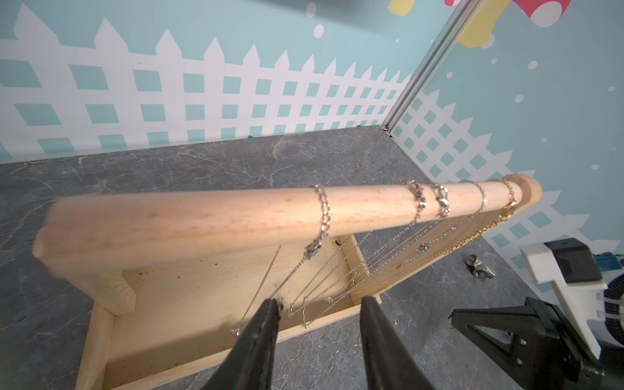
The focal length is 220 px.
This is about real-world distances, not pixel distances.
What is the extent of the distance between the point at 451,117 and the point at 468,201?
0.619 m

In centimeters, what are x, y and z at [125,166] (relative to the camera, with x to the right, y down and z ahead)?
(-27.6, -3.1, 31.7)

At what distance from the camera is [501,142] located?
0.541 m

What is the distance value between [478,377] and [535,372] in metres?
0.129

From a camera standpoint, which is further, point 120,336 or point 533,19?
point 533,19

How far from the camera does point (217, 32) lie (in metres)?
0.318

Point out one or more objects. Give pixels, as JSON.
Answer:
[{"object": "silver necklace", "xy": [326, 220]}]

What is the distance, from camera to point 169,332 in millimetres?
226

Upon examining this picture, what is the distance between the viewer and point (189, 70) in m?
0.332

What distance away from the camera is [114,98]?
0.307m

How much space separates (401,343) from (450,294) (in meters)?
0.415

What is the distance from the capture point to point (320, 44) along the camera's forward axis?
0.421 m

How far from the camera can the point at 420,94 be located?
26.48 inches

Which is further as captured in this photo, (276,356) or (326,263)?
(326,263)

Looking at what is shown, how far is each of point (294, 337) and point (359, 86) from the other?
534mm

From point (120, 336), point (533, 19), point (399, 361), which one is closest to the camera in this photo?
point (399, 361)

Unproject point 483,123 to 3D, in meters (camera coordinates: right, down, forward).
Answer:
(0.435, -0.159, 0.563)

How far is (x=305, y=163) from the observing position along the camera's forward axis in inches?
18.44
